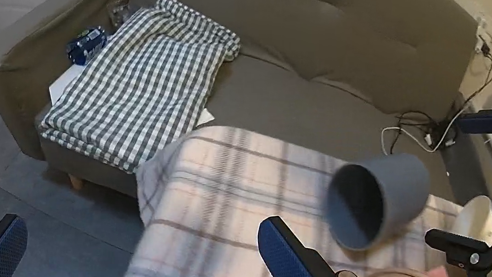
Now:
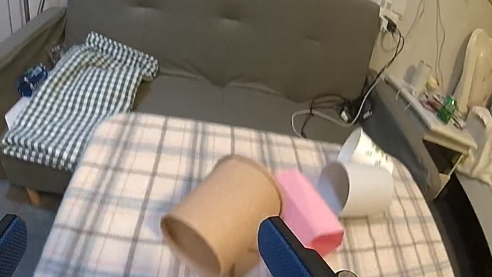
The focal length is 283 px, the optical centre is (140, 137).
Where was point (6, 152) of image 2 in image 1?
[46, 136]
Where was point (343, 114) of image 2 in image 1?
[428, 137]
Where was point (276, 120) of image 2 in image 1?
[367, 134]
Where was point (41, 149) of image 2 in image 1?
[90, 140]
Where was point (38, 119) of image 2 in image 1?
[91, 97]
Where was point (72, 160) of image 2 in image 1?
[130, 159]
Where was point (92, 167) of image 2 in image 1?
[175, 231]
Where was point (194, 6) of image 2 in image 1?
out of view
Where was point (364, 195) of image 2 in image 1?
out of view
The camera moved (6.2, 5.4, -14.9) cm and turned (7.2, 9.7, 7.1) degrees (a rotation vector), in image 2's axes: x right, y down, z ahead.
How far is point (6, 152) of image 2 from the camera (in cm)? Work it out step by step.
Match in image 1: (46, 136)
Lens distortion: too large to triangulate
Estimated depth ≈ 64.6 cm
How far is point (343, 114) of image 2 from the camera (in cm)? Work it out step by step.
Match in image 1: (428, 137)
Lens distortion: too large to triangulate
Estimated depth ≈ 83.9 cm
